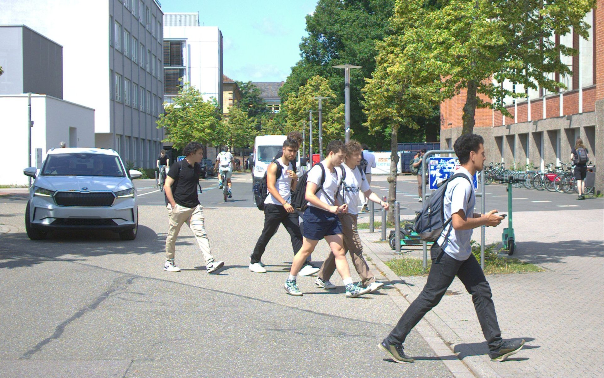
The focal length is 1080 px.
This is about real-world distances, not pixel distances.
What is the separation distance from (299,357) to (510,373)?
1.67 meters

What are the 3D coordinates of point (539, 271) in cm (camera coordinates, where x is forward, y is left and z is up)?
(1468, -326, -116)

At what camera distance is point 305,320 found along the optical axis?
1062 cm

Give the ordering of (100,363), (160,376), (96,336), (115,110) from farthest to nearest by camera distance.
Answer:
(115,110)
(96,336)
(100,363)
(160,376)

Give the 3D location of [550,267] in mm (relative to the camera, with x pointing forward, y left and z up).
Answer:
(15208, -3535, -1149)

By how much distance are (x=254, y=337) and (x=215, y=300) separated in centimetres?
253

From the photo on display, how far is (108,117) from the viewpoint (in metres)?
72.1

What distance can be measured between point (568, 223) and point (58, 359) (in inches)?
701

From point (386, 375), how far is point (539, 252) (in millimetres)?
10035

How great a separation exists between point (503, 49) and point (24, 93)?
44.6m

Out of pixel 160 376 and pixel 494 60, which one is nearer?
pixel 160 376

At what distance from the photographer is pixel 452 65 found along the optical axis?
1451 centimetres

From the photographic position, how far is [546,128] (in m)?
51.3

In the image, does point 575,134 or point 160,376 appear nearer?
point 160,376

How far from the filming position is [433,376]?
8005 mm

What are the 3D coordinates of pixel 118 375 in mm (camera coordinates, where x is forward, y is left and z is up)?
(7766, 1311, -1360)

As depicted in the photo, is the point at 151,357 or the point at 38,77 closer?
the point at 151,357

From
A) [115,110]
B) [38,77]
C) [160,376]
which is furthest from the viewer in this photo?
[115,110]

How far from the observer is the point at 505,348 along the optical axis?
8064mm

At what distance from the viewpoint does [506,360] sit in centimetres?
801

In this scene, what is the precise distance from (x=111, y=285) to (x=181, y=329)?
351cm

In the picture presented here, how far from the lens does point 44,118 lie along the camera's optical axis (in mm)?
52988

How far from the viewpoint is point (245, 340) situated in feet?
30.7
